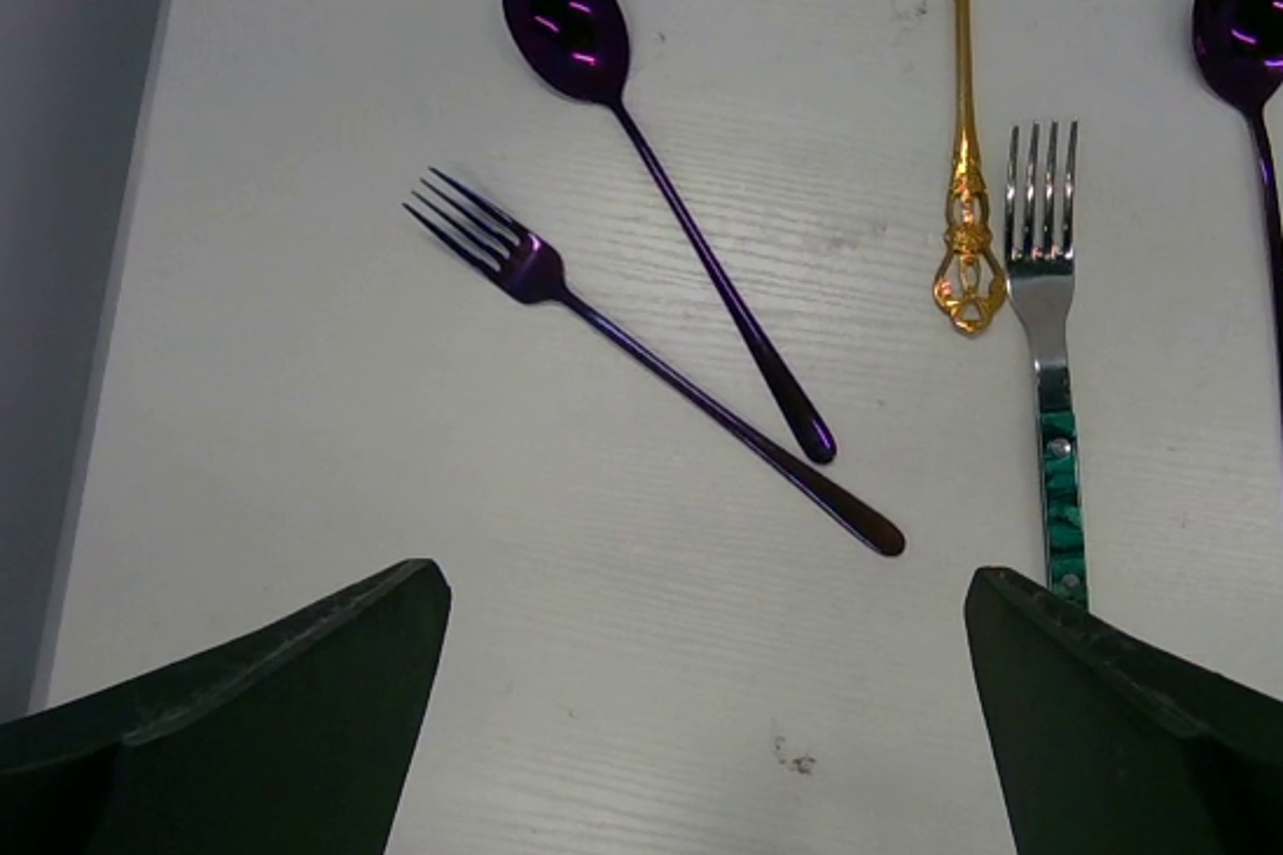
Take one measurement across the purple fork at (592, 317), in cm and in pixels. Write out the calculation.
Real span ~ 21.9 cm
Edges: (425, 192), (902, 550)
Span in the image = sqrt((902 - 425)**2 + (550 - 192)**2) = 596 px
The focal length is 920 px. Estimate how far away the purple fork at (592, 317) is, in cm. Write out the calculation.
Distance from the camera = focal length * real span / span in the image = 920 * 21.9 / 596 = 33.8 cm
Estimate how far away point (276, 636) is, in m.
0.11
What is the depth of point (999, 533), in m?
0.32
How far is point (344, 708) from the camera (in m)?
0.11
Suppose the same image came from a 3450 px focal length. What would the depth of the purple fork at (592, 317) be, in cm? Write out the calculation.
Distance from the camera = focal length * real span / span in the image = 3450 * 21.9 / 596 = 126.8 cm
